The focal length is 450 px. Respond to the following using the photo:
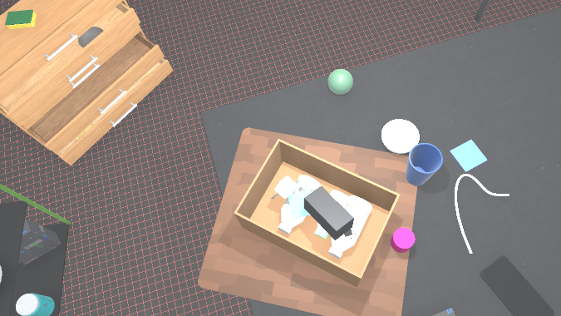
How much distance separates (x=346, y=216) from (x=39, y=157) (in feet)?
5.44

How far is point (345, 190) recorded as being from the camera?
1.09 meters

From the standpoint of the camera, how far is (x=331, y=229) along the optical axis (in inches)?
36.85

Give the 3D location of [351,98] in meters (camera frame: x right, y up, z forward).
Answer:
(0.194, 0.159, 1.205)

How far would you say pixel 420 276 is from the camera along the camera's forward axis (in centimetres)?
100.3

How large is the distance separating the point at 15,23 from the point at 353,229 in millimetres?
1500

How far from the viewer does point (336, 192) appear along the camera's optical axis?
1005 mm

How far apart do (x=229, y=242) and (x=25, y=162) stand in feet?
4.68

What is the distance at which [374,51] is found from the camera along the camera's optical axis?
214.9cm

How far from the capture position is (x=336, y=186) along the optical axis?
3.620 ft

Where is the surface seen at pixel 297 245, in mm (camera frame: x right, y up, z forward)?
(36, -183, 934)

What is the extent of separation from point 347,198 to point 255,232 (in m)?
0.23

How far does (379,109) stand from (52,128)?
1485mm

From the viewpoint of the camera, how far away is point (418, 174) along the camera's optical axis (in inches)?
39.59

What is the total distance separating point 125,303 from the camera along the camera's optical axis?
176.7 cm

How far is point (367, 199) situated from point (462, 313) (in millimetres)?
323

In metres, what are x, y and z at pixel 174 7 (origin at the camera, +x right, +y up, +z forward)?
(-0.546, 0.779, 2.362)

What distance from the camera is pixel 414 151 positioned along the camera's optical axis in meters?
1.03
